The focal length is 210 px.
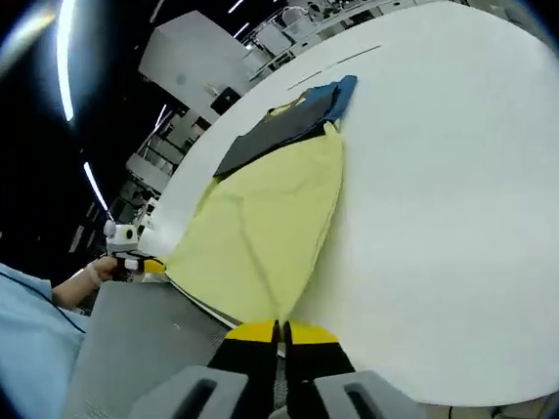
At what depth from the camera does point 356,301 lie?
0.384 feet

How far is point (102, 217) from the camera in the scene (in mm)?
4296

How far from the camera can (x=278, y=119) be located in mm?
391

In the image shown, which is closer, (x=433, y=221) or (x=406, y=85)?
(x=433, y=221)

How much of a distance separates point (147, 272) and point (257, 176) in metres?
0.296

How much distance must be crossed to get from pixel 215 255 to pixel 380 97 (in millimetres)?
304

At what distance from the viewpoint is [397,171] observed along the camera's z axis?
149mm

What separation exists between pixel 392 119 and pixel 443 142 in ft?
0.231

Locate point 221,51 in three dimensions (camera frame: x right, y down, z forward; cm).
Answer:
(-80.5, -225.7, 220.0)

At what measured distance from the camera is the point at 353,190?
0.171 m

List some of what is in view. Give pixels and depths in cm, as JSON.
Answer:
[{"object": "blue cloth", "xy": [345, 88], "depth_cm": 27.8}, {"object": "bench", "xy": [443, 218], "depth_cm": 10.2}, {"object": "dark grey cloth", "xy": [273, 131], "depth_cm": 36.6}, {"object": "yellow garment", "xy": [262, 228], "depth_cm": 21.4}]

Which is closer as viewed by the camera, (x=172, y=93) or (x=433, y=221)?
(x=433, y=221)

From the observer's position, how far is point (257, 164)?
0.322 metres

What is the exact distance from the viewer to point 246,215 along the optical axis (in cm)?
25.3

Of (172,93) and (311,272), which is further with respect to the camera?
(172,93)

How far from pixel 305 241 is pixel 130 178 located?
6.241 meters

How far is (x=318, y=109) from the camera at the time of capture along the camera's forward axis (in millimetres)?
286

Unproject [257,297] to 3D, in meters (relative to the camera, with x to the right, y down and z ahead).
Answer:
(-0.019, 0.075, 0.165)
